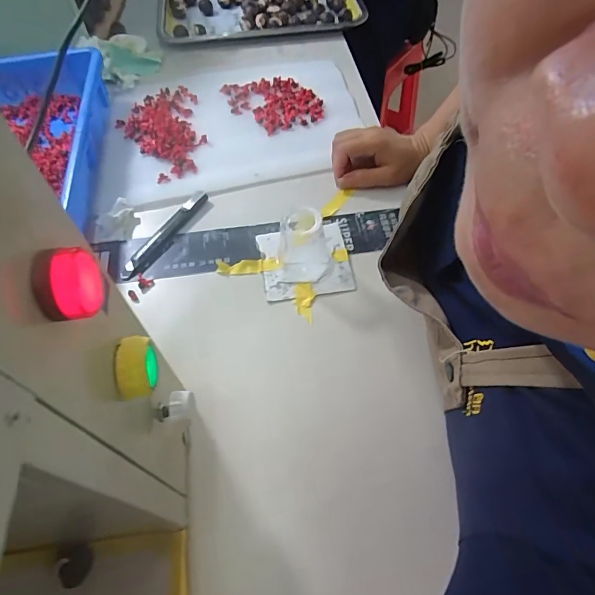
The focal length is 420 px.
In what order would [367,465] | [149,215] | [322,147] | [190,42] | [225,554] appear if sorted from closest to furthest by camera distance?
[225,554], [367,465], [149,215], [322,147], [190,42]

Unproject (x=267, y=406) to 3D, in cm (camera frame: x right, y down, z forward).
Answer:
(-2.6, 9.4, 36.1)

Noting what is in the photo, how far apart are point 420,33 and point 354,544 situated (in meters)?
1.475

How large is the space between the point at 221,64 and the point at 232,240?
0.373 metres

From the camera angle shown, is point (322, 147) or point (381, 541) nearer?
point (381, 541)

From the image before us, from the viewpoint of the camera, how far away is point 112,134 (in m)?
0.559

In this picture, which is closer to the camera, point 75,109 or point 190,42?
point 75,109

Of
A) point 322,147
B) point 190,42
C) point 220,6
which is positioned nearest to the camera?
point 322,147

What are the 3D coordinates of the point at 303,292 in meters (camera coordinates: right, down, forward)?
(0.006, -0.005, 0.423)

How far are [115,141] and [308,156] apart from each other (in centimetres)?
25.4

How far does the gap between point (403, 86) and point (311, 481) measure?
52.61 inches

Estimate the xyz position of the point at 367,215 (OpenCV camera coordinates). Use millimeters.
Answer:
(81, -95, 484)

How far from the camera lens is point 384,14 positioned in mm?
1149

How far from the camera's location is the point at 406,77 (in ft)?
4.349

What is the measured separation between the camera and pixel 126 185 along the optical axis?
0.501 metres

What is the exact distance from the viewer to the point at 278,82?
24.33 inches

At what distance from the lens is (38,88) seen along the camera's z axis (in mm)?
588

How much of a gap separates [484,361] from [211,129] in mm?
468

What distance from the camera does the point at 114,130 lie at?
22.31 inches

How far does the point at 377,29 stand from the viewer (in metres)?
1.179

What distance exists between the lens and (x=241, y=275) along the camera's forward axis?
0.439 meters

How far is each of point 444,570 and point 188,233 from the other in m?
0.388
